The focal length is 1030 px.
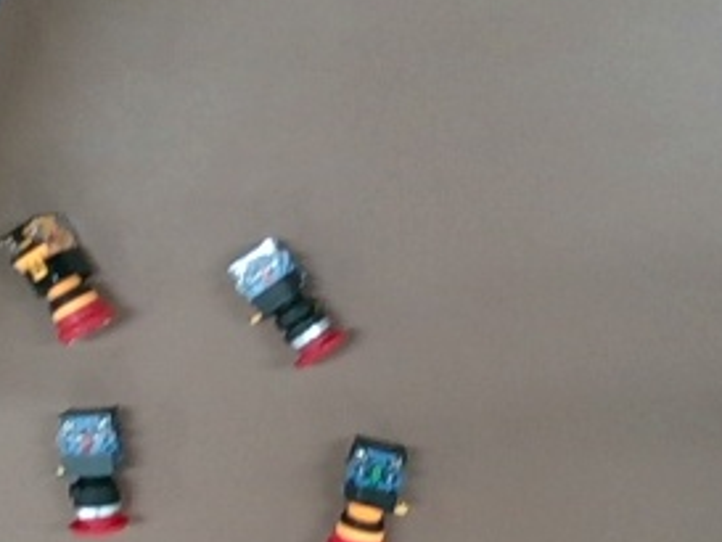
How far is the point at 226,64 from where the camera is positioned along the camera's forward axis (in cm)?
62.8

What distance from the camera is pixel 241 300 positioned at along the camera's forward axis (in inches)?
25.26

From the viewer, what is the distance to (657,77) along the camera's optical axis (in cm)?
63.7

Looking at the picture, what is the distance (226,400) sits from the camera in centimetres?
64.7

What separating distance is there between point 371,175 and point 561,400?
0.186 meters

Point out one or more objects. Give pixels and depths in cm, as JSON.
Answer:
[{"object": "red buttons", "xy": [361, 501], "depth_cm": 62.6}]

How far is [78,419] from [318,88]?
25.1cm

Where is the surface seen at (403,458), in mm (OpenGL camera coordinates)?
(26, -116, -627)

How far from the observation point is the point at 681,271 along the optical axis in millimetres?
648

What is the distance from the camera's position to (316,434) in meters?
0.650

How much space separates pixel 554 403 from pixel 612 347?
0.050 meters

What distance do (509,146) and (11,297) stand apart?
323mm

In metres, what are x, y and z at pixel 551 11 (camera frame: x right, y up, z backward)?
(0.113, 0.154, -0.631)

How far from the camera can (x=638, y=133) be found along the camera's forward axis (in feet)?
2.097

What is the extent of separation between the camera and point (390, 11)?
0.628 m
